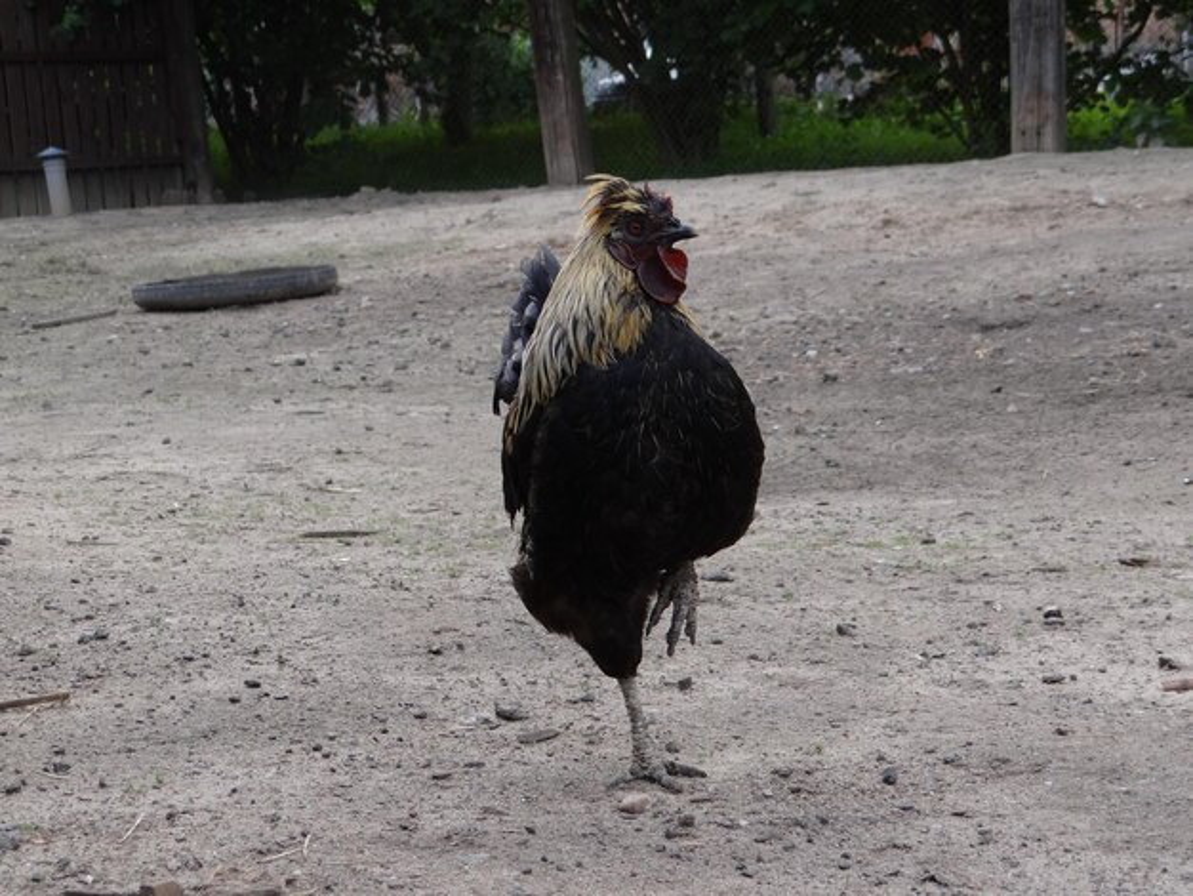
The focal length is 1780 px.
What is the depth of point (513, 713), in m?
4.914
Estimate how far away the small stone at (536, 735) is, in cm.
476.6
